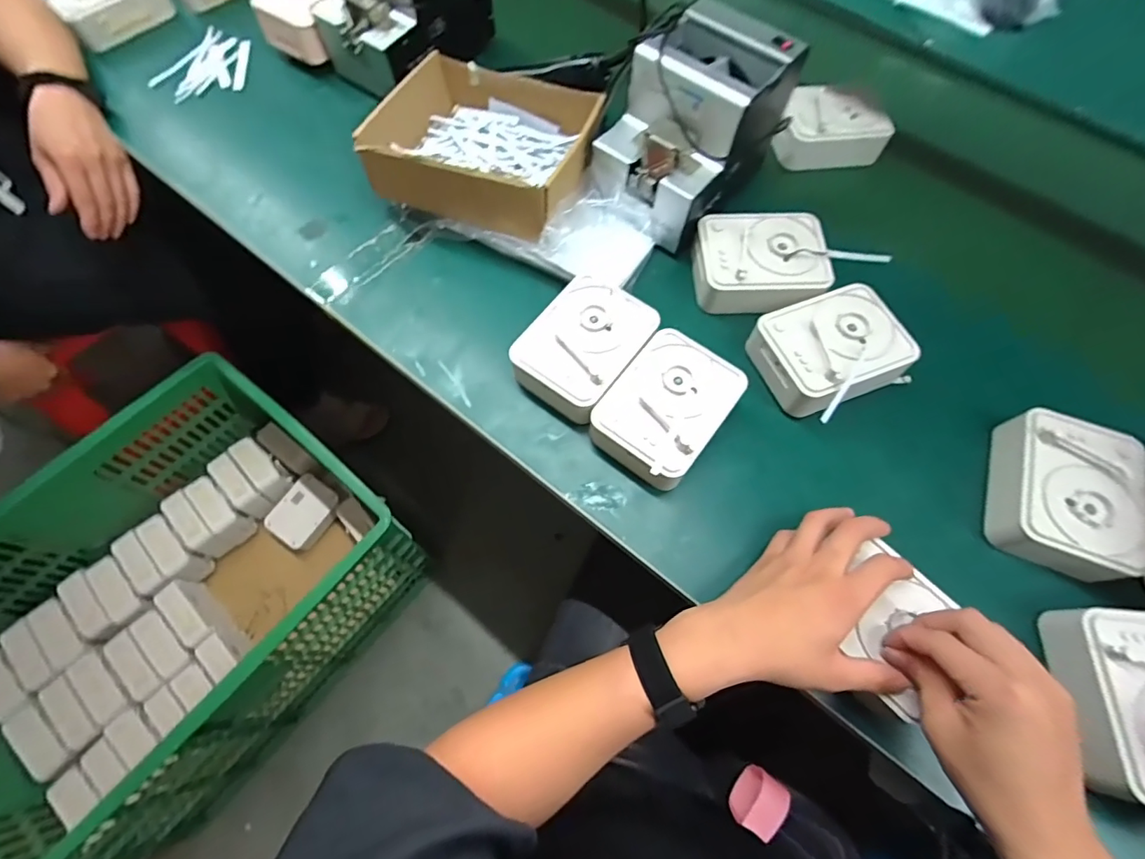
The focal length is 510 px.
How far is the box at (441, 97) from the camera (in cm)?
55.6
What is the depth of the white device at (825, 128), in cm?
62.6
